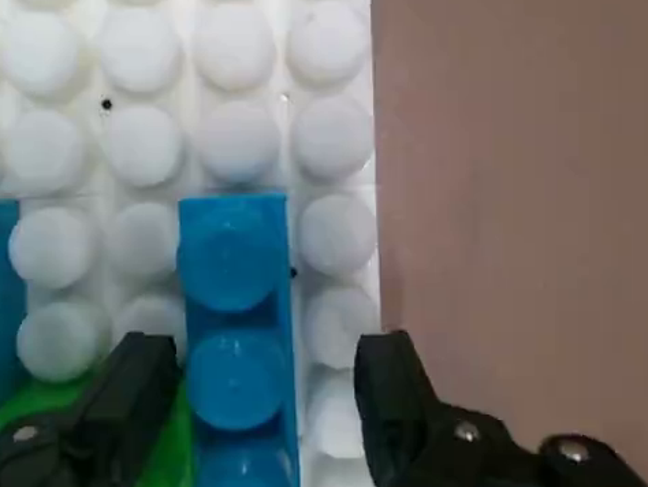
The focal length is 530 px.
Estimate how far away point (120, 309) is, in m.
0.18
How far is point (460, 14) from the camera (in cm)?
20.9
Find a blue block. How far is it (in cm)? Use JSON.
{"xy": [233, 316], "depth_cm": 14.2}
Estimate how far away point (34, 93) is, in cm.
17.2
